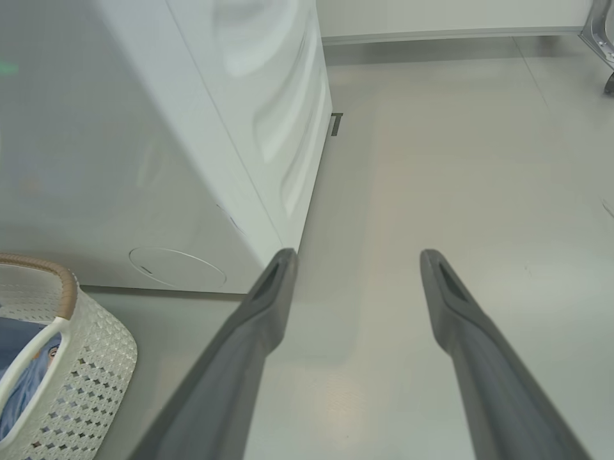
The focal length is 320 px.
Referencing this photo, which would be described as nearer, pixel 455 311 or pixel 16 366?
pixel 455 311

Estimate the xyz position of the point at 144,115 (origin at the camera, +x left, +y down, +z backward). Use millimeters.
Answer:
(106, -75, -223)

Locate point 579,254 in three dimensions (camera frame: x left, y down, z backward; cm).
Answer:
(-38.4, 3.3, -39.4)

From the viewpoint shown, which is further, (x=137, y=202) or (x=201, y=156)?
(x=137, y=202)

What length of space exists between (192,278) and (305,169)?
246 millimetres

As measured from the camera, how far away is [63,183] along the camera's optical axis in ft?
0.966

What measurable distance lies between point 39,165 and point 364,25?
0.806 metres

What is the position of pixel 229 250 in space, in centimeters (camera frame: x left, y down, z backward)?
(8.2, 2.3, -34.5)

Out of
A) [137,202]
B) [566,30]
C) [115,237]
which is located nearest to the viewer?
[137,202]

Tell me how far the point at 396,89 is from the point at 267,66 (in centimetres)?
53.2

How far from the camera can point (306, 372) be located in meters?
0.377

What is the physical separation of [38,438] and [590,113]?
989 mm

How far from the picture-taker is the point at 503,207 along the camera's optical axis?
0.479 metres

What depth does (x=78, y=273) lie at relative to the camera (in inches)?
18.24

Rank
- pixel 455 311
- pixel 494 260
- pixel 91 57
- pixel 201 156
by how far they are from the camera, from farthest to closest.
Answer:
pixel 494 260 > pixel 201 156 > pixel 91 57 > pixel 455 311

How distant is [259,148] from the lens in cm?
35.7

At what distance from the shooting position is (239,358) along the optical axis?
0.237 ft

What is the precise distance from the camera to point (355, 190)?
581 millimetres

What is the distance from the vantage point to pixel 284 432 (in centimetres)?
33.8

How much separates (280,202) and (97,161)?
0.643ft

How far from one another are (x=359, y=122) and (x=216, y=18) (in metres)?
0.506

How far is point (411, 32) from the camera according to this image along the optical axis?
2.657ft

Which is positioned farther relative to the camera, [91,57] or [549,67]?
[549,67]
